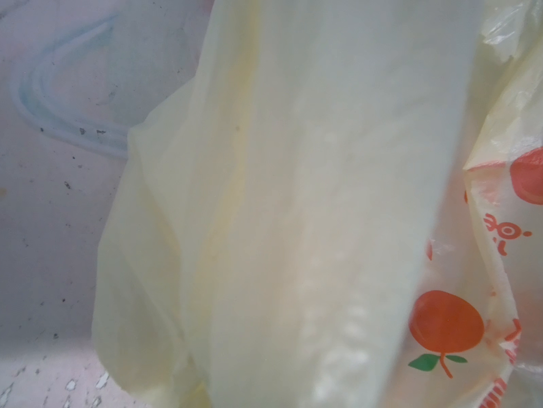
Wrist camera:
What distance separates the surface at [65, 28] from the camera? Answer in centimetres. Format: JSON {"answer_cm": 11.7}
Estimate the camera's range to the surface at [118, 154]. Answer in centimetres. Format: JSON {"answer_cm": 12.3}
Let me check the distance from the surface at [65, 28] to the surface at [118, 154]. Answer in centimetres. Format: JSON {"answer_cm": 7.1}
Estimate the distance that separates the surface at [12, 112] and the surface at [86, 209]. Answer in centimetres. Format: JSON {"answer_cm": 5.8}
